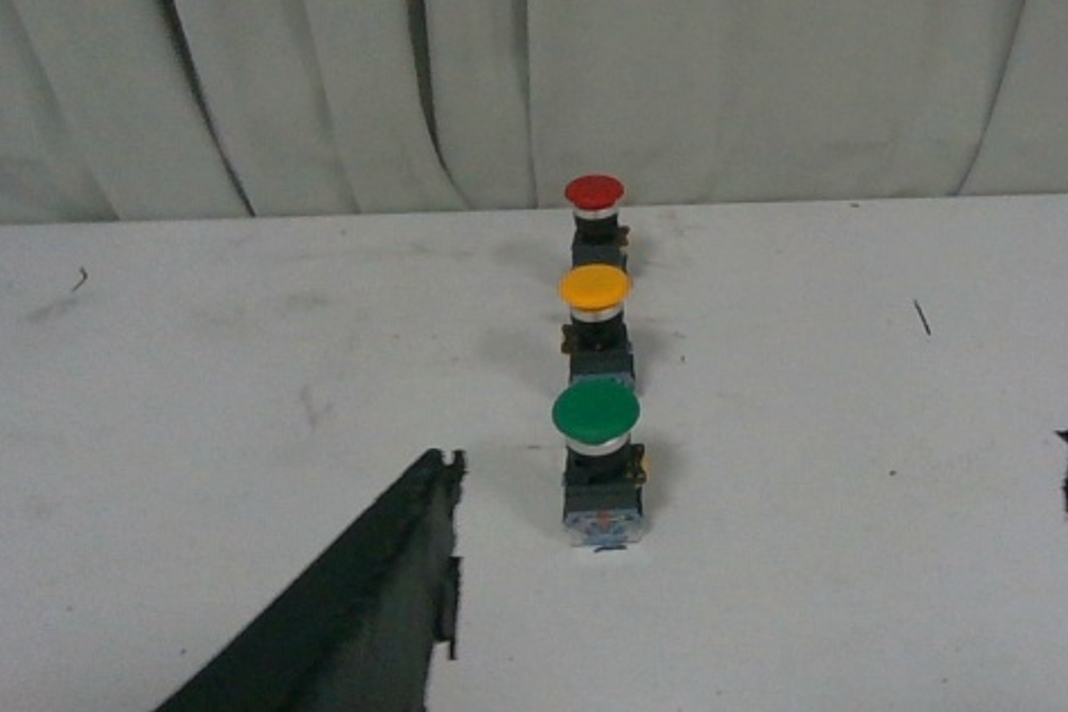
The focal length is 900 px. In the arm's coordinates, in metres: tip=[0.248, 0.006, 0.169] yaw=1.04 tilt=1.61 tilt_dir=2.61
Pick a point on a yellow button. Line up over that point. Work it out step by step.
Yellow button: pixel (595, 316)
Spot straight below the gripper: below the picture
Error right in the picture ≈ -0.044 m
Error up in the picture ≈ 0.328 m
Picture right, in the arm's axes = (cos(yaw), sin(yaw)) = (cos(1.04), sin(1.04)) = (0.506, 0.862)
Picture up, in the arm's axes = (-sin(yaw), cos(yaw)) = (-0.862, 0.506)
Move = error right × picture right + error up × picture up = -0.044 × (0.506, 0.862) + 0.328 × (-0.862, 0.506) = (-0.305, 0.128) m
New position = tip + move = (0.248, 0.006) + (-0.305, 0.128) = (-0.057, 0.134) m
Distance to move = √((-0.305)² + 0.128²) = 0.331 m
Already lined up (within 0.02 m)? 0.331 ≥ 0.02, so no
